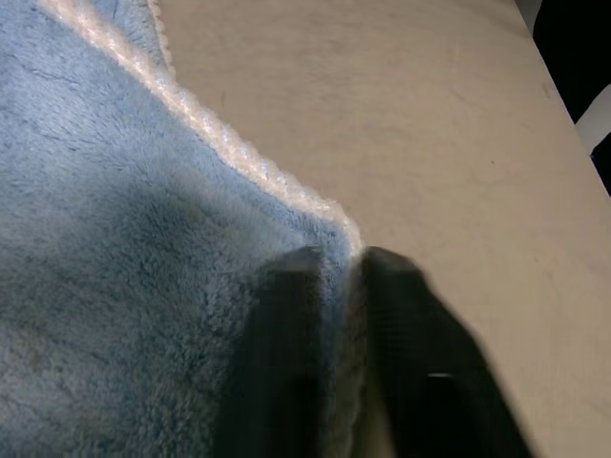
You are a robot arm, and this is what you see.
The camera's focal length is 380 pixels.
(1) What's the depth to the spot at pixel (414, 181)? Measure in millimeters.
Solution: 121 mm
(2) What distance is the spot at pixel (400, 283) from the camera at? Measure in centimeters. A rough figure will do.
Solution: 8 cm
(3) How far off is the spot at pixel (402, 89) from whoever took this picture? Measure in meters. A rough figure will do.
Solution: 0.15 m
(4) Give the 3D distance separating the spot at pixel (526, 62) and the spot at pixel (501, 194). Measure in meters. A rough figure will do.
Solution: 0.09 m
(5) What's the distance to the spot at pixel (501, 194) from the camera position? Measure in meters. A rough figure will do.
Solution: 0.12 m
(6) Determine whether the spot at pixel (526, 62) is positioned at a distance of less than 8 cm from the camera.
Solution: No
